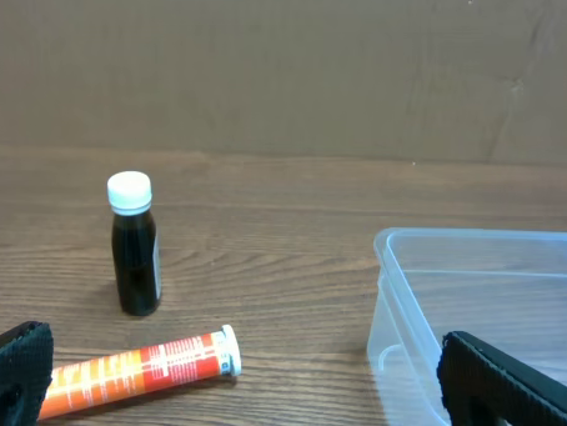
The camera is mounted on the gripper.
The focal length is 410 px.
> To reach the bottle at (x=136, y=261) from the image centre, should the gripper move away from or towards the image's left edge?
towards
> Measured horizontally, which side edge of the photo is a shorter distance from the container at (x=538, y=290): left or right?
right
